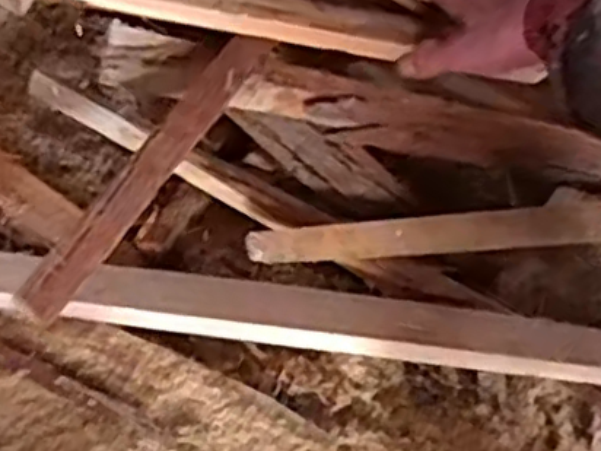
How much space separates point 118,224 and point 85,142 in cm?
18.3

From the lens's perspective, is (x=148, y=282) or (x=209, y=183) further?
(x=209, y=183)

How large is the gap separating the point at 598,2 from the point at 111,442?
371mm

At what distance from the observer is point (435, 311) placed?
0.60 m

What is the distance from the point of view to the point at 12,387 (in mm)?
533

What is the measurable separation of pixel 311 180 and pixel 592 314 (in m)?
0.23

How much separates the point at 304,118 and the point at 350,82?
0.132ft

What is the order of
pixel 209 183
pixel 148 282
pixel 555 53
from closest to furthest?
pixel 555 53, pixel 148 282, pixel 209 183

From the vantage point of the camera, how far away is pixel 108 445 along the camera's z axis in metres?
0.52

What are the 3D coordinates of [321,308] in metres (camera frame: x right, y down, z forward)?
(0.013, 0.054, 0.574)

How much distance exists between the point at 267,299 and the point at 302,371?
0.174 ft

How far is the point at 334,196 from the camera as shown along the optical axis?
2.079ft

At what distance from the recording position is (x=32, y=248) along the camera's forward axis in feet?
1.84

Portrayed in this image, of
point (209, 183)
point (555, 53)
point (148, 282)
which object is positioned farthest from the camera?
point (209, 183)

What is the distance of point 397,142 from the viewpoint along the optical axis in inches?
24.89

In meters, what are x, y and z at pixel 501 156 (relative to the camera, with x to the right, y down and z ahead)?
(0.143, -0.049, 0.654)

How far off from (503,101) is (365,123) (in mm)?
140

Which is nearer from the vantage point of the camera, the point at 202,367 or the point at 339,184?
the point at 202,367

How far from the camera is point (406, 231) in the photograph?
62.0cm

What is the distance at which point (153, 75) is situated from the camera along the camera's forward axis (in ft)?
1.85

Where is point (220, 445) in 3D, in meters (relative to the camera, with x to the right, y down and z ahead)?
(-0.049, 0.136, 0.544)

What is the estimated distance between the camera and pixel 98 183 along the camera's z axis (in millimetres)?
628
